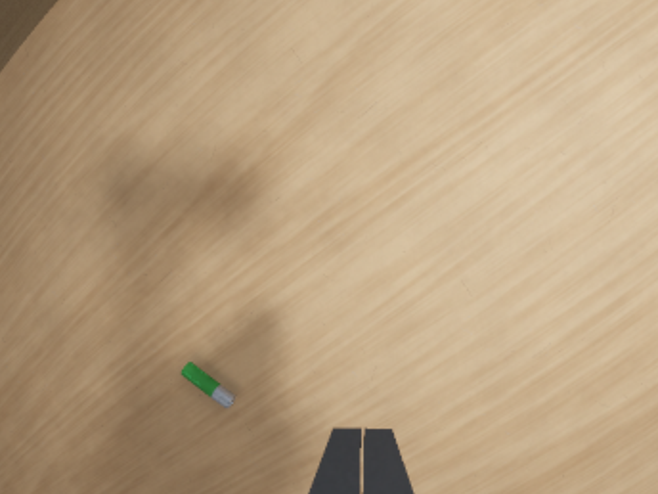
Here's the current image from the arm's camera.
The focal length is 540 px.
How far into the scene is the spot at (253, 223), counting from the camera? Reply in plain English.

The spot at (253, 223) is at a depth of 424 millimetres.

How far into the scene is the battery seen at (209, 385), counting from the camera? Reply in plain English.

The battery seen at (209, 385) is at a depth of 435 millimetres.

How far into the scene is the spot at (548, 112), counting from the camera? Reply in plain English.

The spot at (548, 112) is at a depth of 353 millimetres.

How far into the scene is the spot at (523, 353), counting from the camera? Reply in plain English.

The spot at (523, 353) is at a depth of 374 millimetres.

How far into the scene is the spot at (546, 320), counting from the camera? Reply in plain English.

The spot at (546, 320) is at a depth of 367 millimetres.

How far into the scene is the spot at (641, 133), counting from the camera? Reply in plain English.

The spot at (641, 133) is at a depth of 335 millimetres.

